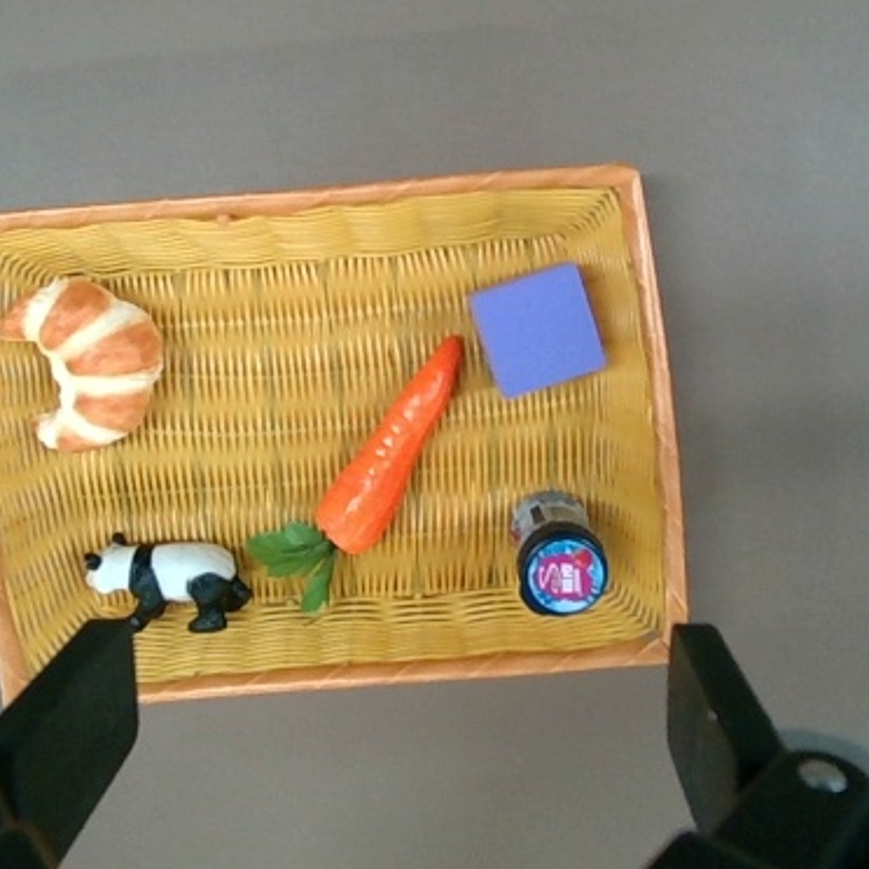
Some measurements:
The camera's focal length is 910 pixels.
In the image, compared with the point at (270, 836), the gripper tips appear higher.
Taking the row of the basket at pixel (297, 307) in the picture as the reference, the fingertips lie below it.
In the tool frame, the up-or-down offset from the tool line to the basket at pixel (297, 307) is 44 millimetres up.
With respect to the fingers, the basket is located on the left.
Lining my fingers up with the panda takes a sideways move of 169 millimetres left.
